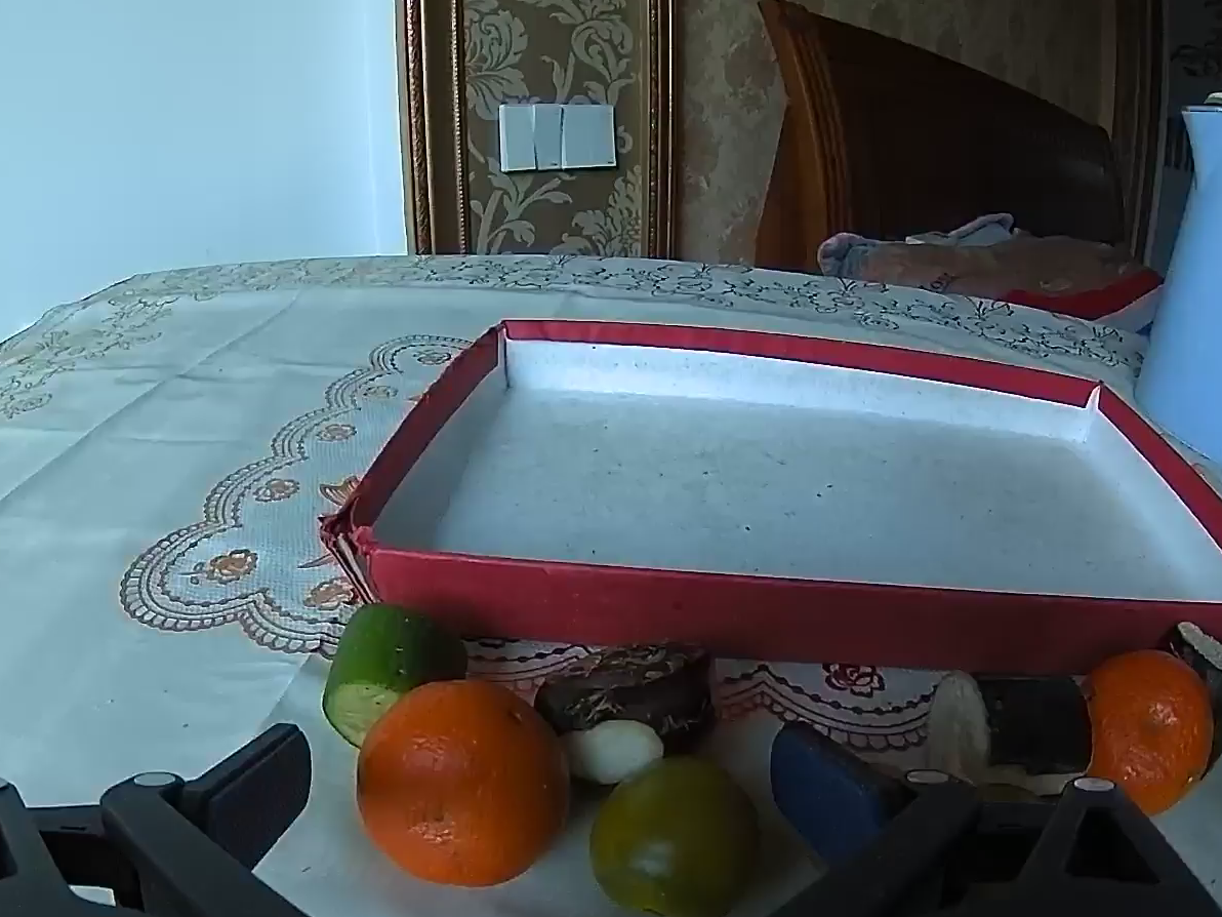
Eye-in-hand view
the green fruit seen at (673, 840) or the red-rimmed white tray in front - The green fruit.
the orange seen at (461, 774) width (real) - 42 millimeters.
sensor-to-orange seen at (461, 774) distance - 137 millimeters.
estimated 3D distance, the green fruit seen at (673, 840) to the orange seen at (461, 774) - 41 millimeters.
